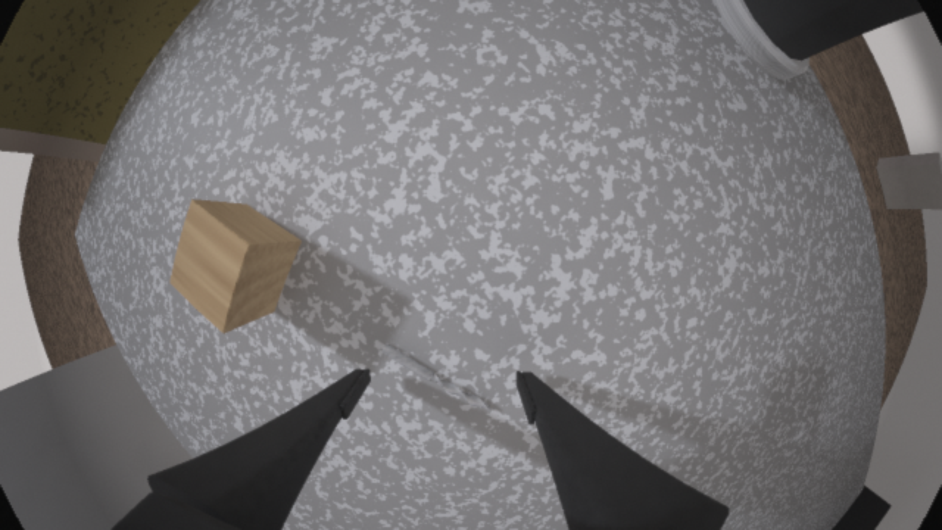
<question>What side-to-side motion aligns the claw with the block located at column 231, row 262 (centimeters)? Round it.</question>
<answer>Approximately 8 cm left.</answer>
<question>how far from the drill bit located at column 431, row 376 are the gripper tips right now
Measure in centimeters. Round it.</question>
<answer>That's about 1 cm.</answer>
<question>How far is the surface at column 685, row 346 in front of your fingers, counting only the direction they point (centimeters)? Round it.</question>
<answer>I'd say 1 cm.</answer>
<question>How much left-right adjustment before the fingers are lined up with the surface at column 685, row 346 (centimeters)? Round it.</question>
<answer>Roughly 13 cm right for the surface at column 685, row 346.</answer>
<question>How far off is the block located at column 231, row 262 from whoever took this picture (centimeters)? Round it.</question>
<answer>It's 10 cm away.</answer>
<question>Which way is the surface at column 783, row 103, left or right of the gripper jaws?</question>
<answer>I'm going with right.</answer>
